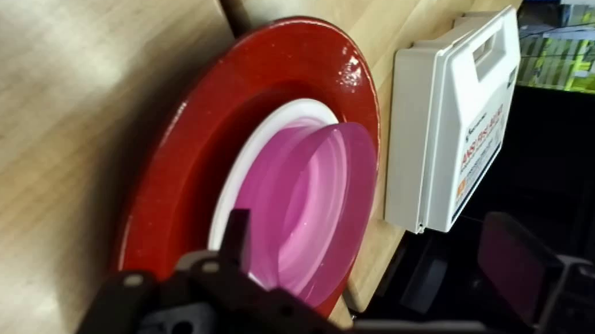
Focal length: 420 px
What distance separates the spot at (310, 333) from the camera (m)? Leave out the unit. 0.082
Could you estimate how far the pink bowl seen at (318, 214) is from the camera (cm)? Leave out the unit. 33.1
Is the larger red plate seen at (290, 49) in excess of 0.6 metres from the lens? No
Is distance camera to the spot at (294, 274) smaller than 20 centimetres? No
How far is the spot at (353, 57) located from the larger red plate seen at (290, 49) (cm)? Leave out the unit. 6.8
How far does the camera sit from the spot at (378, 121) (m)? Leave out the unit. 0.345
